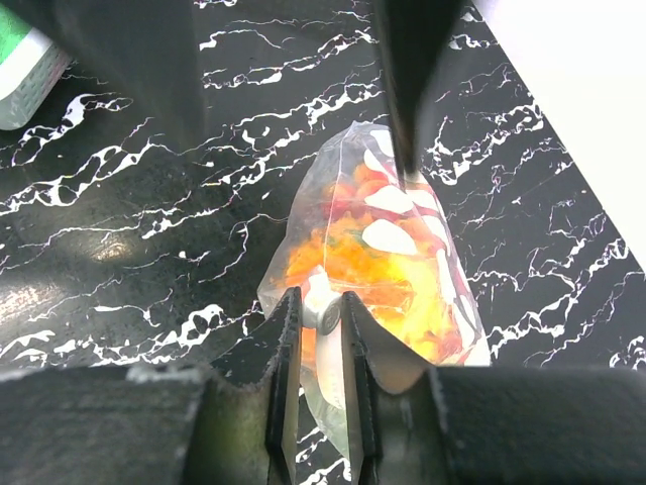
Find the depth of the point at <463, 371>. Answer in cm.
It's roughly 3.5cm from the lens.
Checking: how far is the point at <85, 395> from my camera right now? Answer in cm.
The depth is 3.3cm.
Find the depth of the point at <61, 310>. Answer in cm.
Roughly 30.6cm.
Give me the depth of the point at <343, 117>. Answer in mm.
Depth: 435mm.
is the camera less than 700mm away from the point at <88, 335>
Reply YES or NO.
YES
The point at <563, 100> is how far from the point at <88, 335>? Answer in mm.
Somewhere around 602mm.
